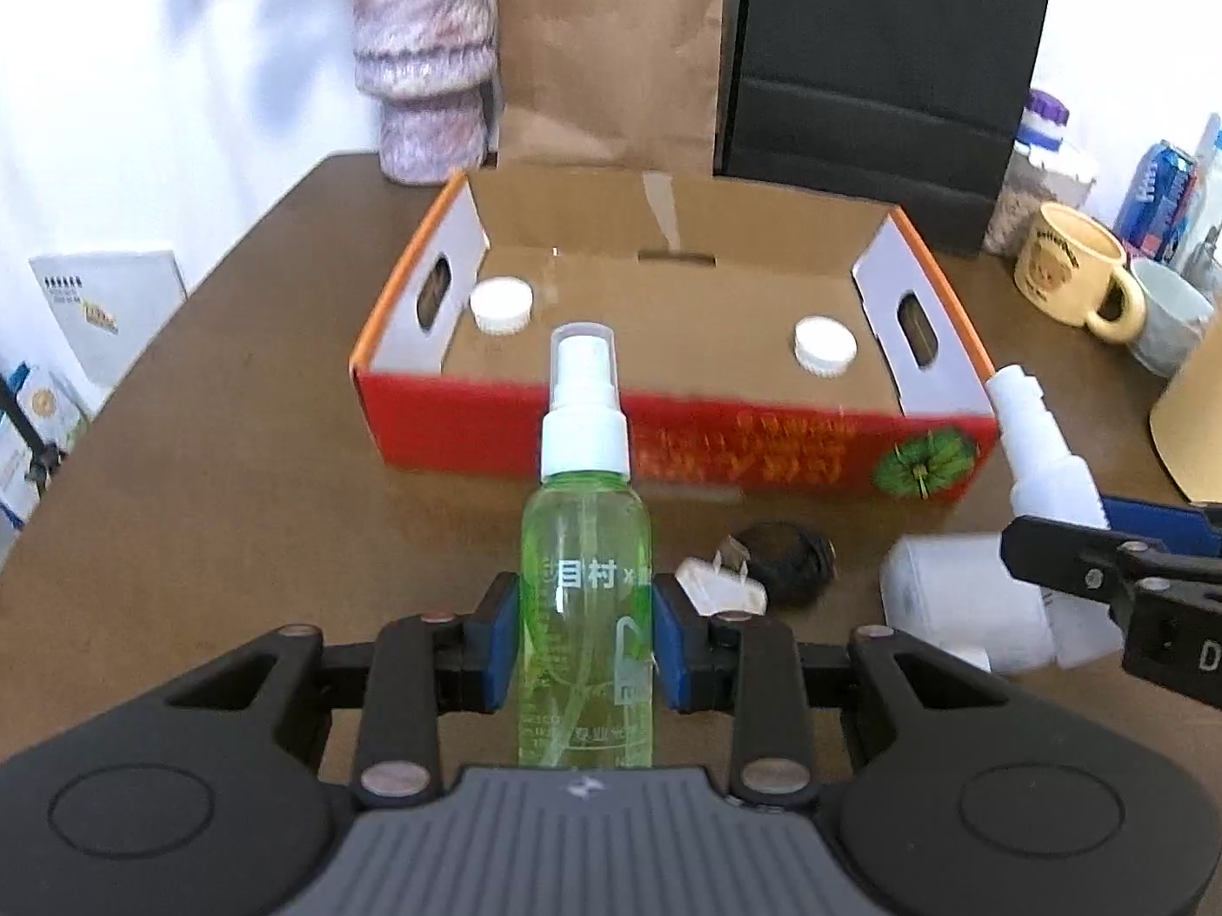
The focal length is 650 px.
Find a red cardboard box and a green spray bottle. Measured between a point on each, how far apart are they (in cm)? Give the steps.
Red cardboard box: at (704, 274), depth: about 47.3 cm
Green spray bottle: at (584, 564), depth: about 13.8 cm
Gap in the image plane: about 17.1 cm
Depth gap = 47.3 - 13.8 = 33.5 cm
Total distance = sqrt(gap in the image plane^2 + depth gap^2) = sqrt(17.1^2 + 33.5^2) = 37.6 cm
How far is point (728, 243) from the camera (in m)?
0.471
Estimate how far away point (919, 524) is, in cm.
32.0
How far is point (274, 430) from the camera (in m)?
0.361
